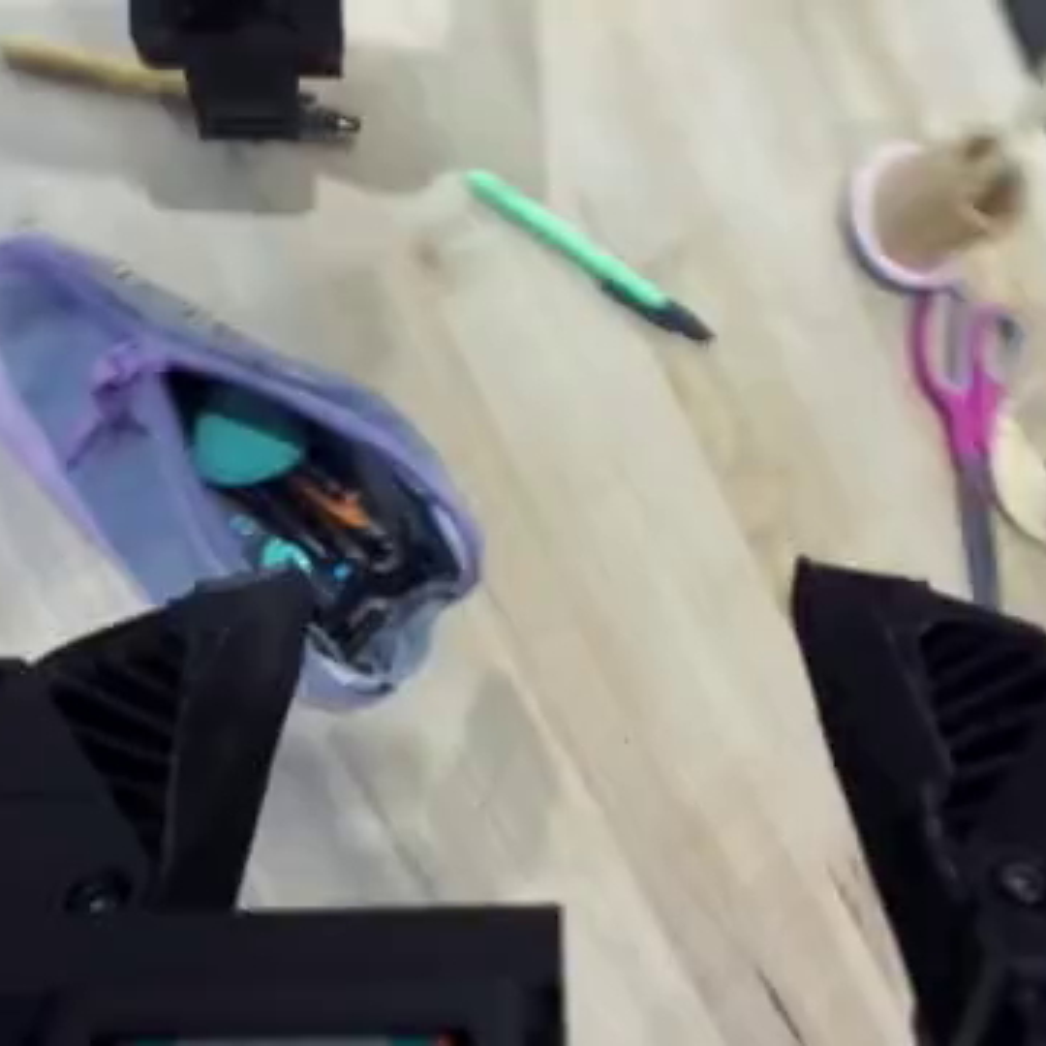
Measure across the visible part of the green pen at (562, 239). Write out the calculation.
Physical size ≈ 14.2 cm
Edges: (468, 172), (704, 341)
Apparent size = √((704 − 468)² + (341 − 172)²) = 290 px
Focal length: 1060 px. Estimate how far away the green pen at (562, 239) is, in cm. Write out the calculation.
Depth = focal length × physical size ÷ apparent size = 1060 × 14.2 ÷ 290 = 51.9 cm
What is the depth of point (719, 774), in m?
0.526
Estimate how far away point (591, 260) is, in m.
0.516
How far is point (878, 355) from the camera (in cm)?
58.4
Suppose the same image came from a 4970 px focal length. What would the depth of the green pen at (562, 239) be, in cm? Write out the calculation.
Depth = focal length × physical size ÷ apparent size = 4970 × 14.2 ÷ 290 = 243.4 cm
